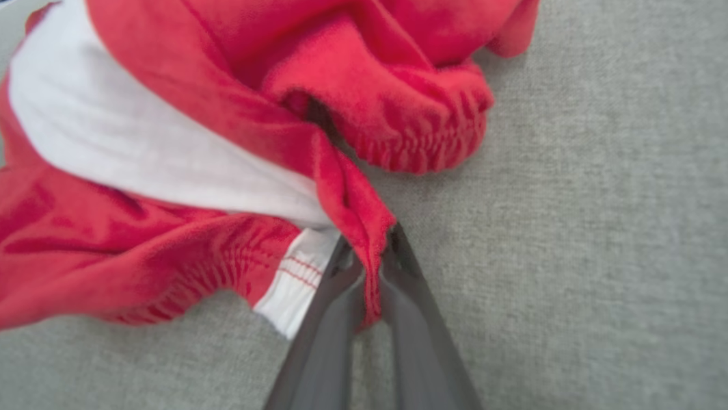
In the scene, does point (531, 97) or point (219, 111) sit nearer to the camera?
point (219, 111)

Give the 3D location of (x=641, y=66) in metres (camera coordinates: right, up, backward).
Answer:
(0.075, 0.037, -0.089)

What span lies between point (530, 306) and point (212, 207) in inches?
3.09

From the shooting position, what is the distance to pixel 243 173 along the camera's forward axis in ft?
0.27

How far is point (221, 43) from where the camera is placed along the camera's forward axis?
6.5 cm

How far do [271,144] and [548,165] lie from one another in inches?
2.67

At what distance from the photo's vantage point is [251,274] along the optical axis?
89 millimetres

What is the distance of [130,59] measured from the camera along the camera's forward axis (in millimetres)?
62

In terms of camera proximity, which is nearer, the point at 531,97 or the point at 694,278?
the point at 694,278

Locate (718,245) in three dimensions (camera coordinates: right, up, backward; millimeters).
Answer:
(74, -8, -68)

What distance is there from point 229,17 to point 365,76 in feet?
0.09

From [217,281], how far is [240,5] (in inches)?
2.75

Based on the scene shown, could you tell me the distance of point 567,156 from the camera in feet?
0.28

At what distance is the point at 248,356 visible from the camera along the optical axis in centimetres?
8.8

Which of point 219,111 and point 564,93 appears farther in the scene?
point 564,93

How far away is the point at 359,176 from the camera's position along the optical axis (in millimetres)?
86

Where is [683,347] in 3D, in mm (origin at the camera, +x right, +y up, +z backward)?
(62, -28, -64)

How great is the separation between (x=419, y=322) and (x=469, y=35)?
65mm

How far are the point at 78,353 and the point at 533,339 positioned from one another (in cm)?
13.5

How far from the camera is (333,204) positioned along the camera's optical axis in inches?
3.21

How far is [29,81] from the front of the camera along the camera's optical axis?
73mm
